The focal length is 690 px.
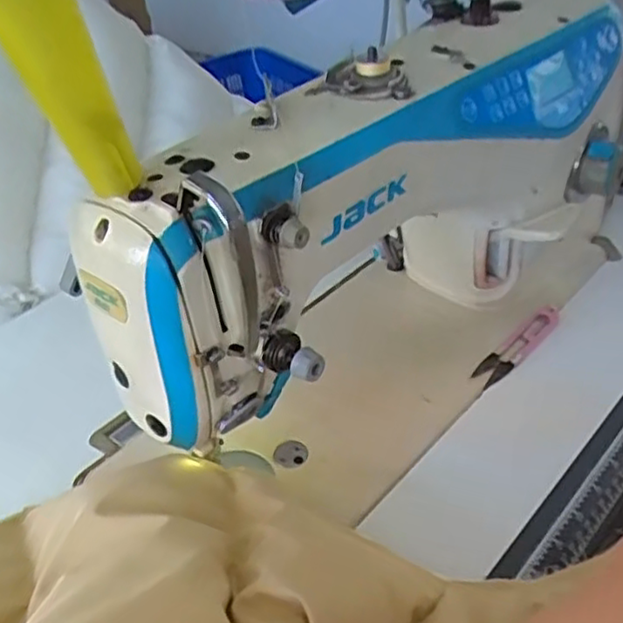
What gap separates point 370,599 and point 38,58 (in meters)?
0.291

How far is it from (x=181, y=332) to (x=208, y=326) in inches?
0.61

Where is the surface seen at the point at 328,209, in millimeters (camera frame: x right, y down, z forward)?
(9, -56, 384)

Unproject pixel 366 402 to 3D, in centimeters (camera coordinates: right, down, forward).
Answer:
(4.1, 6.8, 51.8)

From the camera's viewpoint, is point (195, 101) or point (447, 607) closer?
point (447, 607)

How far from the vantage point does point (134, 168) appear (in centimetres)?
34.1

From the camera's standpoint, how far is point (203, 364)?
0.362 meters

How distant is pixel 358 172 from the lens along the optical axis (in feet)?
1.267

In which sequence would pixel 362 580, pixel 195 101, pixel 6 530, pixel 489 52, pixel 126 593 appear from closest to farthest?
pixel 126 593, pixel 362 580, pixel 6 530, pixel 489 52, pixel 195 101

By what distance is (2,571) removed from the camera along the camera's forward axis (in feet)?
1.303

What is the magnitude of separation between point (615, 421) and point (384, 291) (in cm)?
23.3

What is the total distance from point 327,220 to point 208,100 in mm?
547

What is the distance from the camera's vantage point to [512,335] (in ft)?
1.818

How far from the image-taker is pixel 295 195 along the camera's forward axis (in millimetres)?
356

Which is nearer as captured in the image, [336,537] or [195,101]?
[336,537]

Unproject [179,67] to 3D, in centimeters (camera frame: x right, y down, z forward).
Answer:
(-16.3, -30.0, 85.9)

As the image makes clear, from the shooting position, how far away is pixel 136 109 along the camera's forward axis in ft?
2.738

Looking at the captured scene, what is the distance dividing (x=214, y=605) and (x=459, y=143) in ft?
0.963

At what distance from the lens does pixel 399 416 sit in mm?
505

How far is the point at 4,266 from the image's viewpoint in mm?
673

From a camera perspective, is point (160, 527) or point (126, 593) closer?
point (126, 593)

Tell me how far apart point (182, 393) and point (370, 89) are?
21.2 cm

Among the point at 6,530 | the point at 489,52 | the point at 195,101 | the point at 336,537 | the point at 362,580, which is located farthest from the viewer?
the point at 195,101
